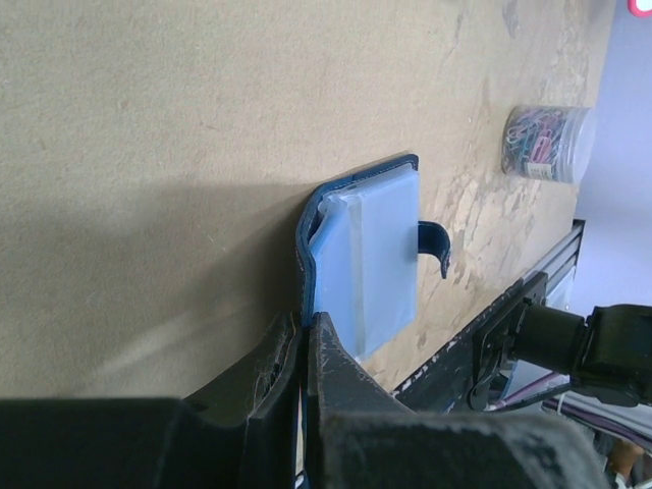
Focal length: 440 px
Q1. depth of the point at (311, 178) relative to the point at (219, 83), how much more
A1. Approximately 45 millimetres.

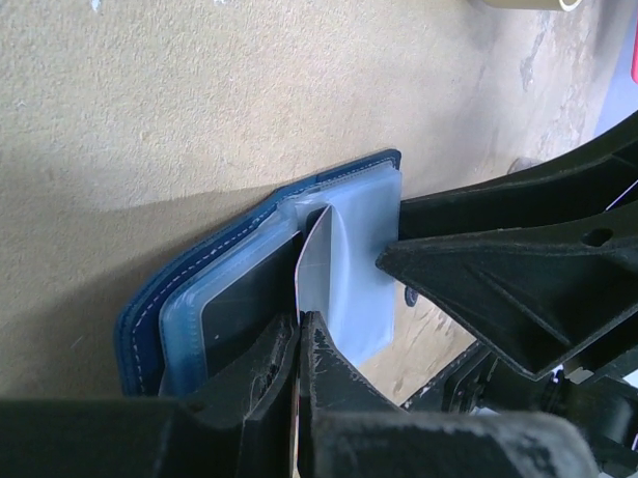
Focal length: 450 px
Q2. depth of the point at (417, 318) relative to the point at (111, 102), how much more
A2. Approximately 195 millimetres.

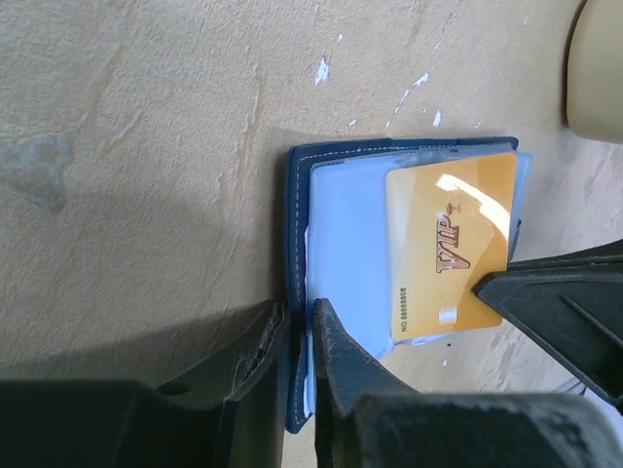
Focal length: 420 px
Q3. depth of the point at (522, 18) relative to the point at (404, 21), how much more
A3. Approximately 53 millimetres.

